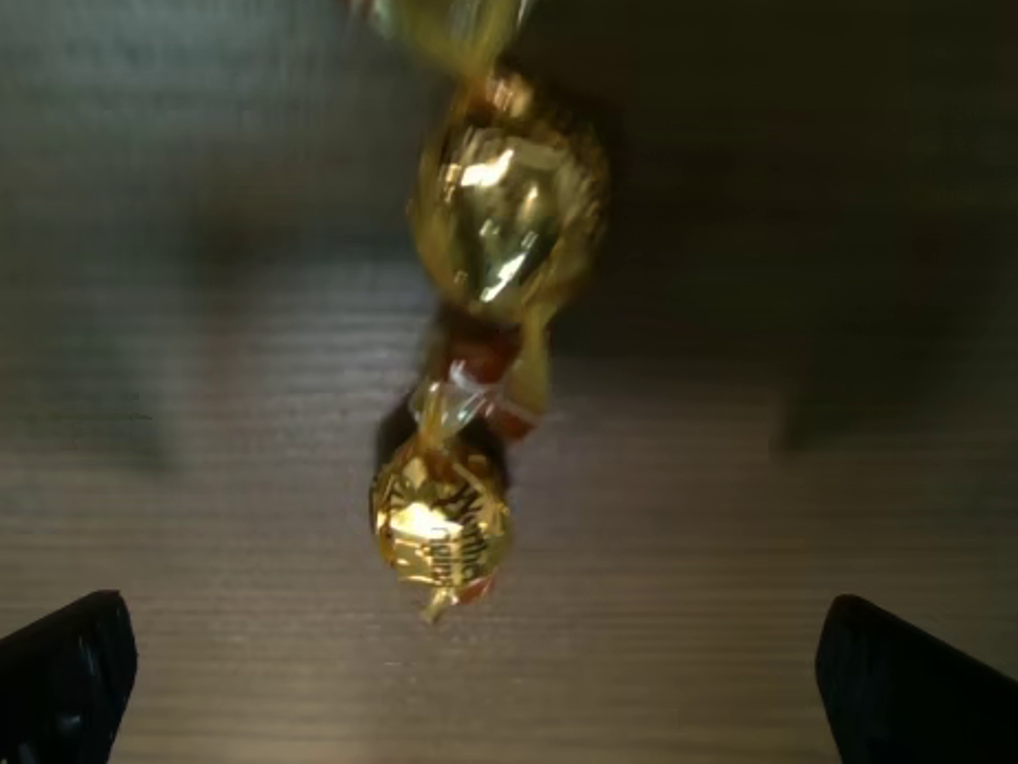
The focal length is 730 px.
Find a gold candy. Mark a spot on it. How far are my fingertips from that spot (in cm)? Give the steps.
Where the fingertips would meet: at (483, 595), depth ≈ 9.9 cm
Gold candy: at (513, 171), depth ≈ 7.8 cm
Forward = object depth - fingertip depth = 7.8 - 9.9 = -2.1 cm
Right of the fingertips ≈ 0.3 cm
Down from the fingertips ≈ -5.2 cm
Distance = sqrt(forward^2 + right^2 + down^2) = sqrt((-2.1)^2 + 0.3^2 + (-5.2)^2) = 5.6 cm
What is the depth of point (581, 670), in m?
0.153
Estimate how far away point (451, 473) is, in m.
0.103
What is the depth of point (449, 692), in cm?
15.5
